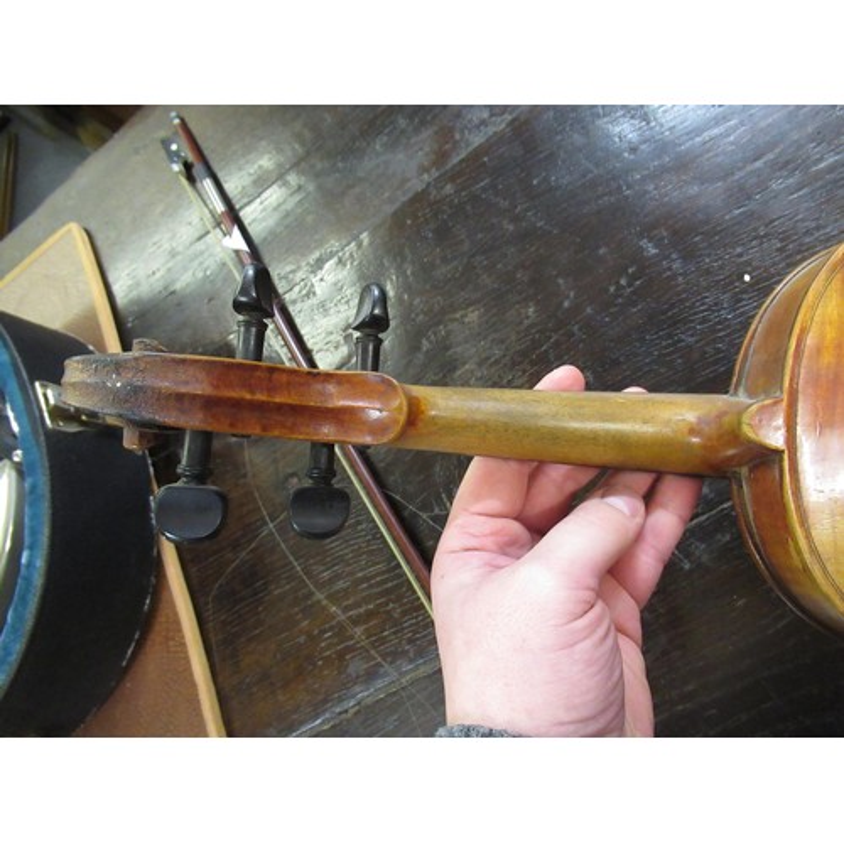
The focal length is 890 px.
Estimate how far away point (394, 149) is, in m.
0.421
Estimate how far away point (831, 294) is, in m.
0.274
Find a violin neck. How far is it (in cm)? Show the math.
Location: (586, 427)
Edges: (407, 417), (768, 448)
Size in the image = sqrt((768 - 407)^2 + (448 - 417)^2) = 362 px
True size: about 12.0 cm
Distance from the camera = focal length * true size / size in the image = 890 * 12.0 / 362 = 29.5 cm
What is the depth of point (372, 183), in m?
0.422
